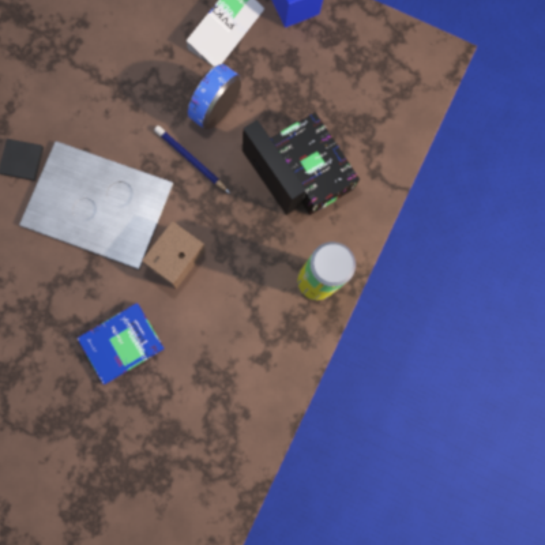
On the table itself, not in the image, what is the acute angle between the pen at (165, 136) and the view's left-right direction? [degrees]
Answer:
Approx. 42°.
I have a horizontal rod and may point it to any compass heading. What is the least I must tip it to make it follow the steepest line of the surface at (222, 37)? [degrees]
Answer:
Approx. 22°.
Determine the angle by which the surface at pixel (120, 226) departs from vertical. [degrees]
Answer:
Approx. 90°.
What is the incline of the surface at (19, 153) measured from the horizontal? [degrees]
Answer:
Approx. 0°.
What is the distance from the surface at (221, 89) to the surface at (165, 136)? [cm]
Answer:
Approx. 11.5 cm.
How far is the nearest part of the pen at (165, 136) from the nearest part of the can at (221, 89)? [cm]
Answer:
Approx. 3.8 cm.
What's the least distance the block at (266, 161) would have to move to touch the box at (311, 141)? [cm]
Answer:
Approx. 0.6 cm.
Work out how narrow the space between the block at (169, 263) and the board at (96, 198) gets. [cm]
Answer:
Approx. 0.8 cm.
